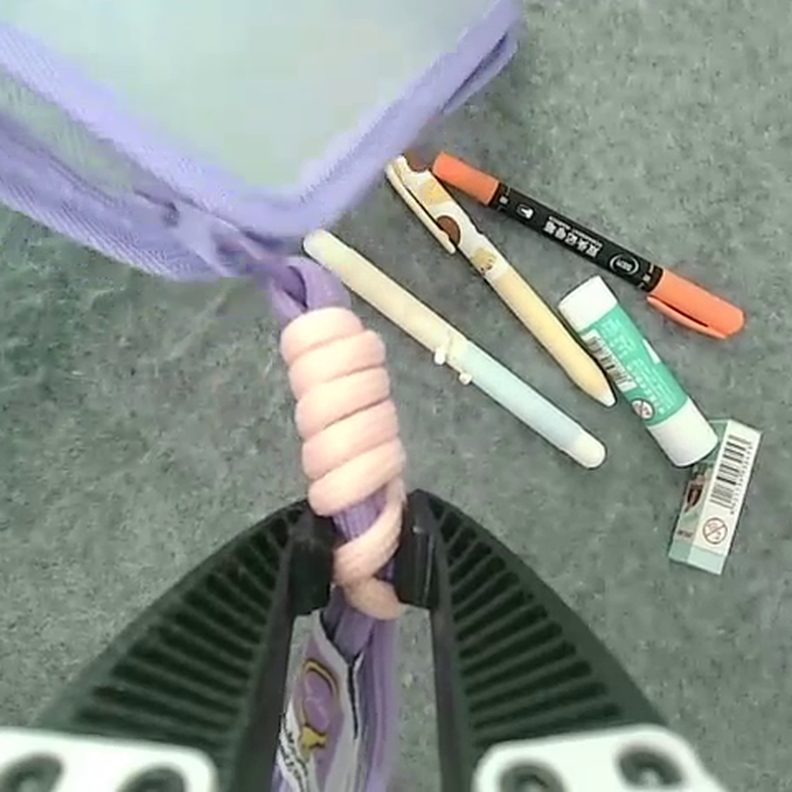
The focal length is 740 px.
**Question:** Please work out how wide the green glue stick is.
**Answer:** 20 mm

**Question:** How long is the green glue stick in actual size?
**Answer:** 82 mm

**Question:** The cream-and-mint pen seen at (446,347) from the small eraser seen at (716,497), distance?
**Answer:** 120 mm

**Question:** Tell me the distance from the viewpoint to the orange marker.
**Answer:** 291 mm

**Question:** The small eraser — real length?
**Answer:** 59 mm

